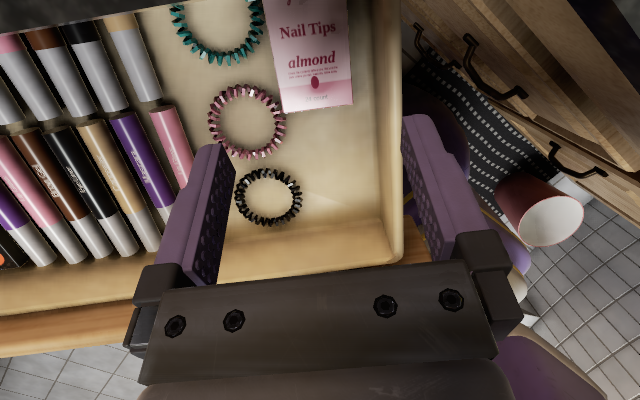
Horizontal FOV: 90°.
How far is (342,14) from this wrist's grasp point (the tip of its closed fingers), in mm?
114

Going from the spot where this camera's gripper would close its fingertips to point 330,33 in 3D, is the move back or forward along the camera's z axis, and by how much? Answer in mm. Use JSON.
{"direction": "forward", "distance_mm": 72}

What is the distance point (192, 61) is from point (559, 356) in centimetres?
42.3

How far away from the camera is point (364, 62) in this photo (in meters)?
0.228

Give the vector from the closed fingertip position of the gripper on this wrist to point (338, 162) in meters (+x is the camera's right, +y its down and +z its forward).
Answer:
(0.018, -0.010, 0.140)

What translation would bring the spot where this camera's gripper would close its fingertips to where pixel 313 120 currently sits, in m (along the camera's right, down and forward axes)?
(-0.002, -0.040, 0.120)

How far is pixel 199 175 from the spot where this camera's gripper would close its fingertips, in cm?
4.4

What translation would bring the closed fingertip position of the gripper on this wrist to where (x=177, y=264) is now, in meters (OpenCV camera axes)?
(-0.037, 0.039, -0.040)

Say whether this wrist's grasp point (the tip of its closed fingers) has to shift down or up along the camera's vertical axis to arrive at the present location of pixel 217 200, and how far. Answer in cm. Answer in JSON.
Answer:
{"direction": "down", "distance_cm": 2.2}

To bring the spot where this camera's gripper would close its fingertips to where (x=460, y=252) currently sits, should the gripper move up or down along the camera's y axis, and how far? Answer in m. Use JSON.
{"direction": "down", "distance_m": 0.035}

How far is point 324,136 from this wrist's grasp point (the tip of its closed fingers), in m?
0.130

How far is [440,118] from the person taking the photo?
0.725 m

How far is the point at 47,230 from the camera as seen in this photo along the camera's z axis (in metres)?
0.272

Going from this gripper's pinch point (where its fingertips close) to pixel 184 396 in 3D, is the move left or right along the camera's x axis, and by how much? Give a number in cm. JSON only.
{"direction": "left", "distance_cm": 2.2}

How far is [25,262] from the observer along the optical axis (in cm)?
30.4

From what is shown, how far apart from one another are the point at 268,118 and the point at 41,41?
0.144m

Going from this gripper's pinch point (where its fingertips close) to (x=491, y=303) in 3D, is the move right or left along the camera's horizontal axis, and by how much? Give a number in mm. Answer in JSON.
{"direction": "right", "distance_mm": 41}

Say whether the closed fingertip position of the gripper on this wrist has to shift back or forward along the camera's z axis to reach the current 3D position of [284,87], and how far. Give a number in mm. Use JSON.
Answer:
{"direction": "forward", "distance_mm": 89}

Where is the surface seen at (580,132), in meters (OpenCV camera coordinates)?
(0.345, -0.090, 0.427)

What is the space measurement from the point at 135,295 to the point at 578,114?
0.461 meters
